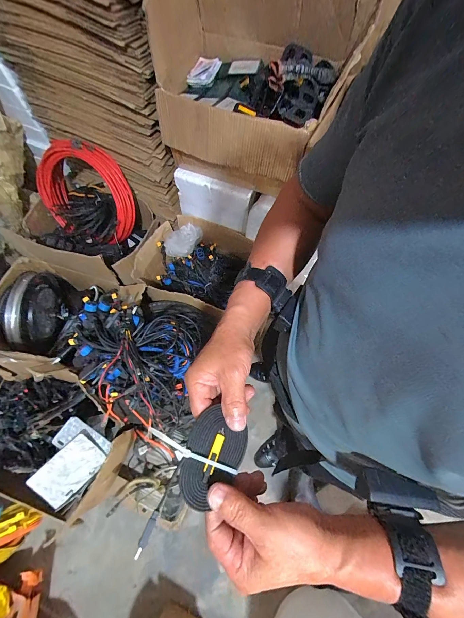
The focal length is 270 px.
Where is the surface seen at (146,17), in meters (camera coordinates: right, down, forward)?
(-0.204, -0.696, 0.648)

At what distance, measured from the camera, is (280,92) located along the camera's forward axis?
2.226 ft

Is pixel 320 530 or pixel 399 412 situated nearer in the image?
pixel 399 412

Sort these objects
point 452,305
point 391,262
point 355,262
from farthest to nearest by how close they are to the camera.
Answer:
point 355,262 > point 391,262 > point 452,305

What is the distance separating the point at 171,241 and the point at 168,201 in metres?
0.168

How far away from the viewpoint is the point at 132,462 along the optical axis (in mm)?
1113

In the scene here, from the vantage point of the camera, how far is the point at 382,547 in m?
0.233

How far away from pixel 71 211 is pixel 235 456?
1.117m

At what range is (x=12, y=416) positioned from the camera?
2.733 feet

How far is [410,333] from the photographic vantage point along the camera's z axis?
0.191 m

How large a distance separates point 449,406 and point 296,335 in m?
0.180

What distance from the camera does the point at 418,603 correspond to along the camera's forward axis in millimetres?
216

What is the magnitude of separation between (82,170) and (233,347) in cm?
120.9

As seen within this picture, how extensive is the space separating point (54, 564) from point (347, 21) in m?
1.939

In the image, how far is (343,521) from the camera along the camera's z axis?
258 mm

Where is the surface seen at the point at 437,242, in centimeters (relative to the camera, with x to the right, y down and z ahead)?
(12.4, -4.0, 16.3)

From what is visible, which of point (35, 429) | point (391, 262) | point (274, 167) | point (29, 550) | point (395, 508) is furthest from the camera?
point (29, 550)

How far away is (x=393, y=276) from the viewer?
0.192 meters

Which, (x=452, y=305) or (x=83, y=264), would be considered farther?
(x=83, y=264)

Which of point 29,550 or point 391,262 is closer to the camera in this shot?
point 391,262

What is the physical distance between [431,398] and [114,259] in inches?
43.00

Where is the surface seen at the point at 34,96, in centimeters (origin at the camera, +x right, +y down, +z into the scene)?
(-65.9, -71.1, 90.6)

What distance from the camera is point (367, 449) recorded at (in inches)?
10.37
